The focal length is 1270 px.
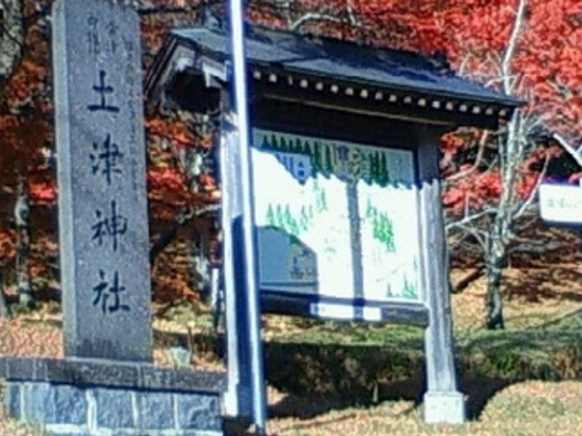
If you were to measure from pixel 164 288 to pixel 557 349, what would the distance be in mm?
9139

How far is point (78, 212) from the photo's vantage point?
9.47 m

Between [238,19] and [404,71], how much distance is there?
223 centimetres

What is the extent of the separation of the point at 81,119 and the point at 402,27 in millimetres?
10489

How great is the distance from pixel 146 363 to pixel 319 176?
3.05 metres

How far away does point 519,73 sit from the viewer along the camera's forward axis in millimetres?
23272

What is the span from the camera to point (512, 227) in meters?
25.9

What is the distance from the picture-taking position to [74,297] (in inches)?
366

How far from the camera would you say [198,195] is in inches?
795

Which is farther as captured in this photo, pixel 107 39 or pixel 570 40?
pixel 570 40

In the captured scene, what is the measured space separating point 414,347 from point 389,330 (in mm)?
4147

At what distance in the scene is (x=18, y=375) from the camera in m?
9.18

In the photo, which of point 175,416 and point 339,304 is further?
point 339,304

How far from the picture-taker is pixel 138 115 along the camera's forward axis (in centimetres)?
996

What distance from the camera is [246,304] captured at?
10876mm

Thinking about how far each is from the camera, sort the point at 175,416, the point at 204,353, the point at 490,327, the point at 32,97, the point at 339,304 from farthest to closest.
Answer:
the point at 490,327, the point at 32,97, the point at 204,353, the point at 339,304, the point at 175,416

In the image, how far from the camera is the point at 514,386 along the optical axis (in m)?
13.7

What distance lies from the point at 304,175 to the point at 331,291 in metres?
1.09

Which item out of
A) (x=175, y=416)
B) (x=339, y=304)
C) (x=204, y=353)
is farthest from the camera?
(x=204, y=353)

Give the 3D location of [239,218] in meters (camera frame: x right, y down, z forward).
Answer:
(-0.45, 0.00, 11.07)

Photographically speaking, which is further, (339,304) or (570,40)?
(570,40)

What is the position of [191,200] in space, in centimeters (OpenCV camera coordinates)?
(-156, -29, 2001)

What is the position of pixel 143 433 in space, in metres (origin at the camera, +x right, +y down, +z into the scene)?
(-1.03, 1.51, 9.05)
